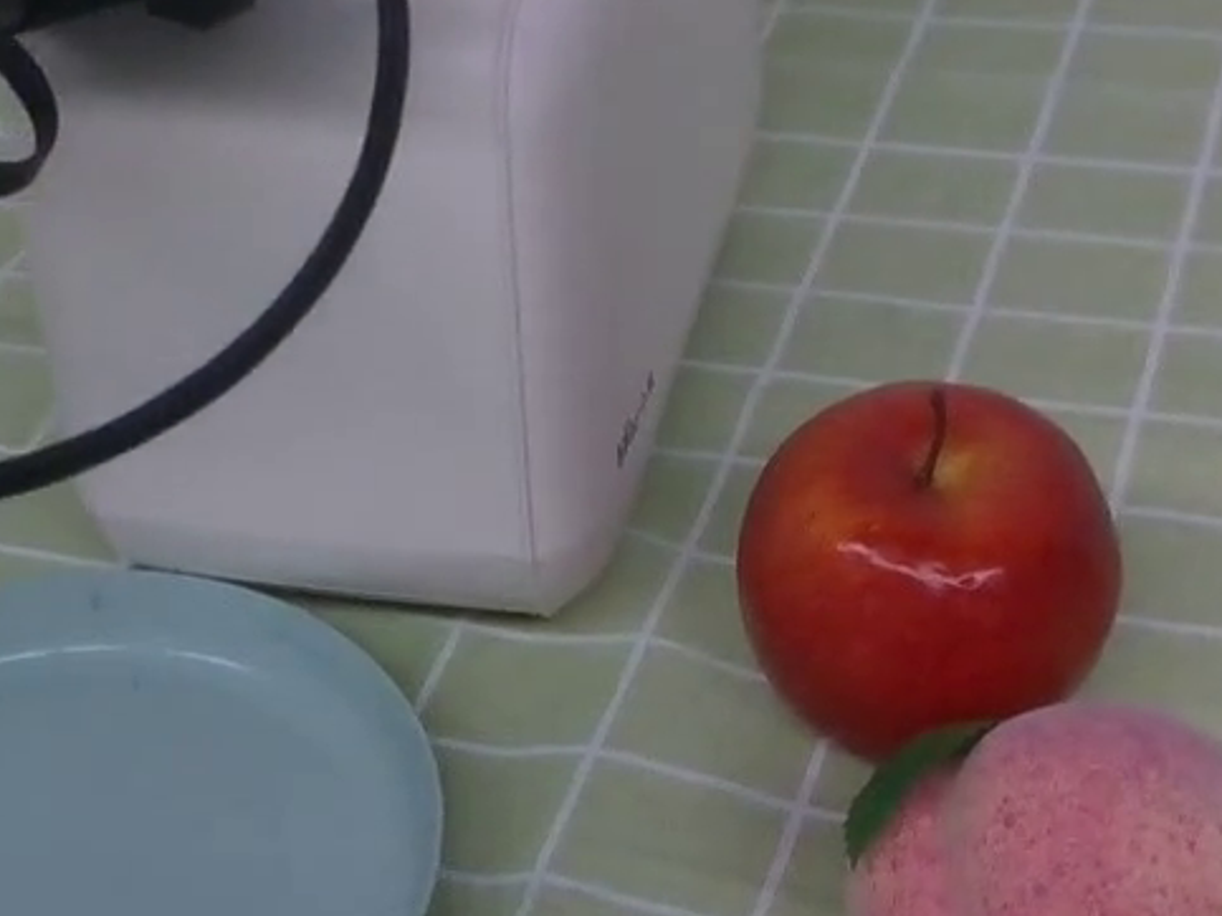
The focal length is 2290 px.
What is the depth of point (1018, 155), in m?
0.691
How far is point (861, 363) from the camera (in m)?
0.629
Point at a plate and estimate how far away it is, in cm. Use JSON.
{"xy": [18, 909], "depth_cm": 52.2}
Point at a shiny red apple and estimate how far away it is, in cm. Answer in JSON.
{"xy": [929, 575], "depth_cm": 47.3}
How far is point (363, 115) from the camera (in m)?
0.459
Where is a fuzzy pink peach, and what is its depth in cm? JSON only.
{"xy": [1073, 891], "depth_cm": 40.6}
